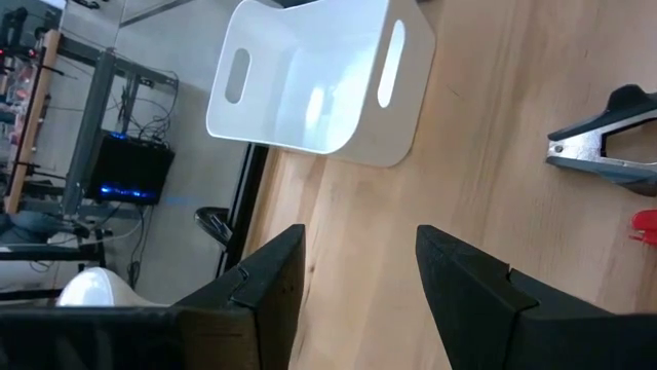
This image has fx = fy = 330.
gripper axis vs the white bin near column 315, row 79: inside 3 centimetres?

No

